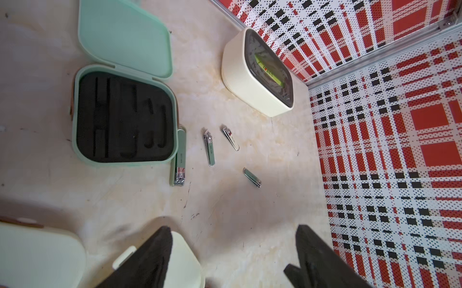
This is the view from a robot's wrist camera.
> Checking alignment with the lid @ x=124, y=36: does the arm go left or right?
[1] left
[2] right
1
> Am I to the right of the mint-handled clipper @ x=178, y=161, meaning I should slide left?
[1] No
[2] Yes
2
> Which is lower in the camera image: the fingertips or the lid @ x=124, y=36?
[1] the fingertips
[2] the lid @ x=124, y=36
1
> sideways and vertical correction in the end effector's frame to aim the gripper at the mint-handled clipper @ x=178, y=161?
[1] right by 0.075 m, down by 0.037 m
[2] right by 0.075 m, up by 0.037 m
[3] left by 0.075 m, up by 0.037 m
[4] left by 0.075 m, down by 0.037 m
4
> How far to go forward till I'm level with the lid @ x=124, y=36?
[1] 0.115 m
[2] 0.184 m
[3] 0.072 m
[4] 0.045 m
2
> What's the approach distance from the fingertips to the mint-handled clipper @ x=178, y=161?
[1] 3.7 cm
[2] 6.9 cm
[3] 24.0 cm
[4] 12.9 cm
4
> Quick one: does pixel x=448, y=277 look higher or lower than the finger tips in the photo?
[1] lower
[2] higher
1
